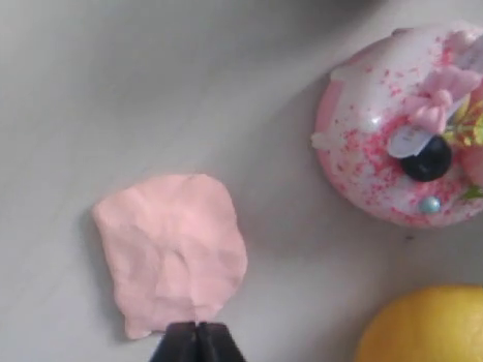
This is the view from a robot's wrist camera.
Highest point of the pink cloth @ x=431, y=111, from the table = 49 mm.
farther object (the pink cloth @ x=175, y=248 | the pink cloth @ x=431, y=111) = The pink cloth @ x=175, y=248.
